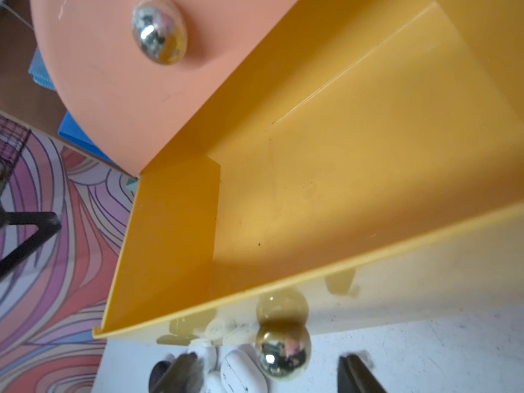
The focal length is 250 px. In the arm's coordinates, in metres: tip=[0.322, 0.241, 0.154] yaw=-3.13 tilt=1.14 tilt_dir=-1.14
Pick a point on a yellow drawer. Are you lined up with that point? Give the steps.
Yellow drawer: at (406, 170)
Going straight down, the gripper lands at: (274, 369)
Gap right in the picture ≈ 0.055 m
Gap up in the picture ≈ 0.088 m
Picture right, in the arm's axes = (cos(yaw), sin(yaw)) = (cos(-3.13), sin(-3.13)) = (-1.000, -0.012)
Picture up, in the arm's axes = (-sin(yaw), cos(yaw)) = (0.012, -1.000)
Move = gap right × picture right + gap up × picture up = 0.055 × (-1.000, -0.012) + 0.088 × (0.012, -1.000) = (-0.054, -0.089) m
New position = tip + move = (0.322, 0.241) + (-0.054, -0.089) = (0.268, 0.152) m
Distance to move = √((-0.054)² + (-0.089)²) = 0.104 m
Lined up (within 0.02 m)? 0.104 ≥ 0.02, so no
